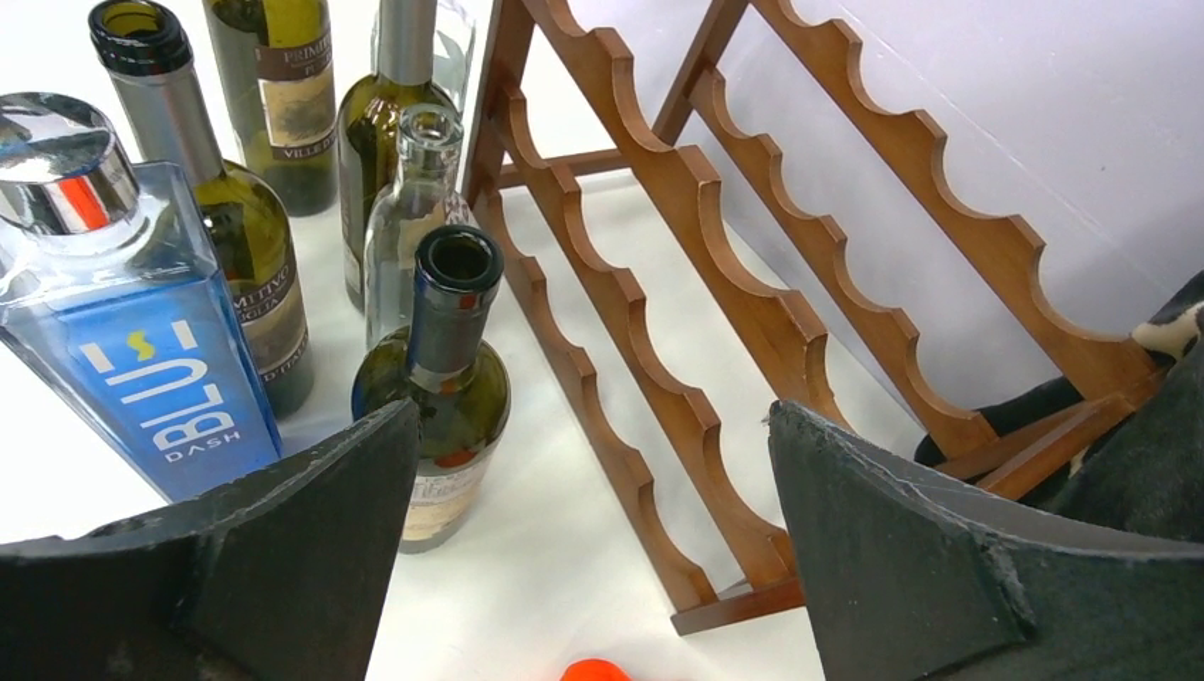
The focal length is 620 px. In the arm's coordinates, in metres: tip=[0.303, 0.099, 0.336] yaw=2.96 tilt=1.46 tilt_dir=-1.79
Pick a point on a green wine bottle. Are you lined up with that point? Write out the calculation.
Green wine bottle: at (432, 365)
Spot straight below the gripper: (441, 615)
Offset right in the picture: about -0.037 m
Offset up in the picture: about 0.055 m
Picture right, in the arm's axes = (cos(yaw), sin(yaw)) = (cos(2.96), sin(2.96)) = (-0.984, 0.181)
Picture up, in the arm's axes = (-sin(yaw), cos(yaw)) = (-0.181, -0.984)
Move = offset right * picture right + offset up * picture up = -0.037 * (-0.984, 0.181) + 0.055 * (-0.181, -0.984) = (0.026, -0.061) m
Goal = tip + move = (0.303, 0.099) + (0.026, -0.061) = (0.329, 0.038) m
Distance to move = sqrt(0.026^2 + (-0.061)^2) = 0.066 m
Lined up (within 0.02 m)? 0.066 >= 0.02, so no
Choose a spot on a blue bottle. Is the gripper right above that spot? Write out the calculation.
Blue bottle: at (118, 319)
Spot straight below the gripper: (441, 615)
Offset right in the picture: about -0.134 m
Offset up in the picture: about 0.042 m
Picture right, in the arm's axes = (cos(yaw), sin(yaw)) = (cos(2.96), sin(2.96)) = (-0.984, 0.181)
Picture up, in the arm's axes = (-sin(yaw), cos(yaw)) = (-0.181, -0.984)
Move = offset right * picture right + offset up * picture up = -0.134 * (-0.984, 0.181) + 0.042 * (-0.181, -0.984) = (0.124, -0.066) m
Goal = tip + move = (0.303, 0.099) + (0.124, -0.066) = (0.427, 0.033) m
Distance to move = sqrt(0.124^2 + (-0.066)^2) = 0.140 m
Lined up (within 0.02 m)? 0.140 >= 0.02, so no
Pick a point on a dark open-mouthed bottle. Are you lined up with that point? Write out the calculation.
Dark open-mouthed bottle: at (269, 34)
Spot straight below the gripper: (441, 615)
Offset right in the picture: about -0.170 m
Offset up in the picture: about 0.306 m
Picture right, in the arm's axes = (cos(yaw), sin(yaw)) = (cos(2.96), sin(2.96)) = (-0.984, 0.181)
Picture up, in the arm's axes = (-sin(yaw), cos(yaw)) = (-0.181, -0.984)
Move = offset right * picture right + offset up * picture up = -0.170 * (-0.984, 0.181) + 0.306 * (-0.181, -0.984) = (0.112, -0.332) m
Goal = tip + move = (0.303, 0.099) + (0.112, -0.332) = (0.415, -0.233) m
Distance to move = sqrt(0.112^2 + (-0.332)^2) = 0.350 m
Lined up (within 0.02 m)? 0.350 >= 0.02, so no
